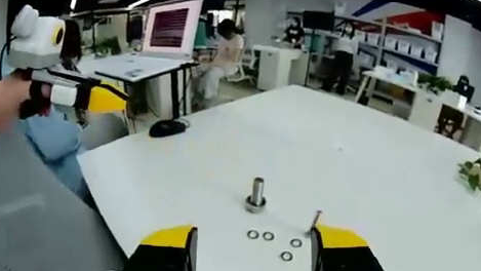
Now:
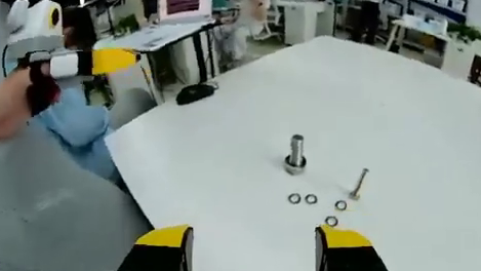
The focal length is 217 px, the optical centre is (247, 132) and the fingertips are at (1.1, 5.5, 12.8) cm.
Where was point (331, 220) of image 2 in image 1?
[286, 255]
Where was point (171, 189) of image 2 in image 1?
[139, 214]
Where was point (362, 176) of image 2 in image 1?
[316, 217]
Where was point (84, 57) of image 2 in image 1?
[82, 93]
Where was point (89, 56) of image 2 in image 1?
[87, 94]
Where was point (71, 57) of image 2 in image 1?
[71, 90]
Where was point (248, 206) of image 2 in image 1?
[210, 238]
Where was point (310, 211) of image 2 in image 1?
[267, 247]
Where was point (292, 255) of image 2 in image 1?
out of view
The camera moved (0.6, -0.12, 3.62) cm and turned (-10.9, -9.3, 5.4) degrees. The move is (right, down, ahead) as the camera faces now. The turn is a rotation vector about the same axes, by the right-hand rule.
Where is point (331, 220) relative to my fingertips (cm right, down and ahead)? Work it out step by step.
Match in image 1: (286, 255)
Lens distortion: too large to triangulate
Estimated depth: about 26.8 cm
Right of the camera: about 11.7 cm
Down from the camera: about 12.2 cm
Offset = (right, down, depth) - fingertips = (11.7, 12.2, 26.8) - (1.1, 5.5, 12.8) = (10.6, 6.7, 14.0) cm
Between the fingers? no
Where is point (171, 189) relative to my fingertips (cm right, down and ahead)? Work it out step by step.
Match in image 1: (139, 214)
Lens distortion: too large to triangulate
Estimated depth: about 34.1 cm
Right of the camera: about -12.8 cm
Down from the camera: about 9.6 cm
Offset = (right, down, depth) - fingertips = (-12.8, 9.6, 34.1) - (1.1, 5.5, 12.8) = (-13.9, 4.1, 21.3) cm
Between the fingers? no
